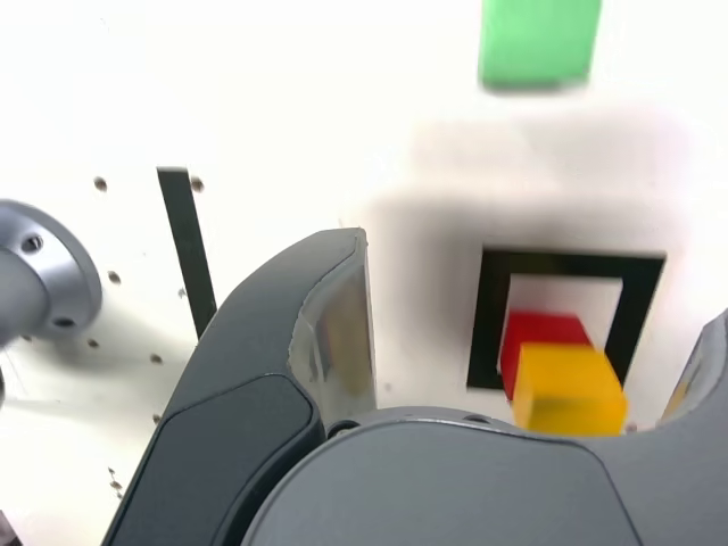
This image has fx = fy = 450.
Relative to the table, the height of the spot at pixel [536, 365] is 5.3 cm.
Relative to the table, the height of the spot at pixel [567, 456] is 19.7 cm.
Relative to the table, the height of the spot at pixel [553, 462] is 19.8 cm.
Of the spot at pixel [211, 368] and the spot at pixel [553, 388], the spot at pixel [211, 368] is higher.
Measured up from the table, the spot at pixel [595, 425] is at 7.7 cm.
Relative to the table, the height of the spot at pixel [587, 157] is 0.0 cm.
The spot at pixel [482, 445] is 19.6 cm above the table.
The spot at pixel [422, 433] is 19.4 cm above the table.
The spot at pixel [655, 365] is 0.0 cm above the table.
